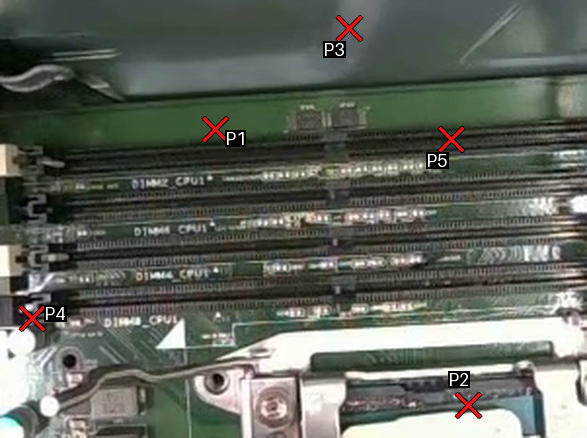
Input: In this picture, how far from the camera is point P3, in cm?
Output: 13.6
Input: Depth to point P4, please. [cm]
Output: 15.5
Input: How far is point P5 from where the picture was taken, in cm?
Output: 17.0
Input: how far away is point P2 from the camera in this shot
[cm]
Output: 16.3
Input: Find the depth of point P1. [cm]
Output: 16.9
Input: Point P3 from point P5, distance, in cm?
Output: 4.5
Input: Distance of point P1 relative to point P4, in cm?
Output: 5.6
